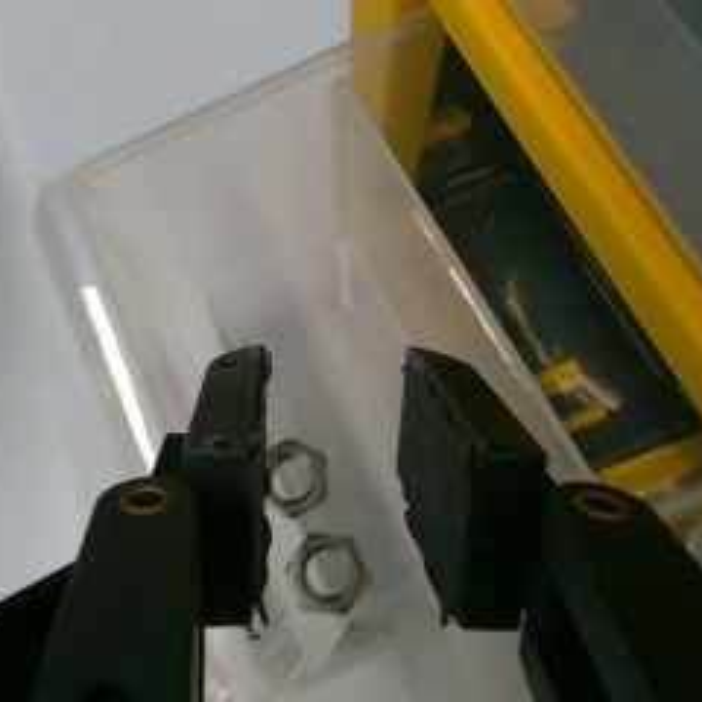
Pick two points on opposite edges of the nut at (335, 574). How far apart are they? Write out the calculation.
True size ≈ 2.1 cm
Opposite edges: (291, 574), (367, 574)
Apparent size = 367 - 291 = 76 px
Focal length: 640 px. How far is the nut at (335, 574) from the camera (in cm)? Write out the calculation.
Distance from the camera = focal length × true size / apparent size = 640 × 2.1 / 76 = 17.7 cm
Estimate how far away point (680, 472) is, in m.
0.18
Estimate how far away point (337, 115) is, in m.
0.16
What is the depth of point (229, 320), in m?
0.24
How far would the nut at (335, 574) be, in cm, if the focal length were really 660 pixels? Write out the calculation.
Distance from the camera = focal length × true size / apparent size = 660 × 2.1 / 76 = 18.2 cm
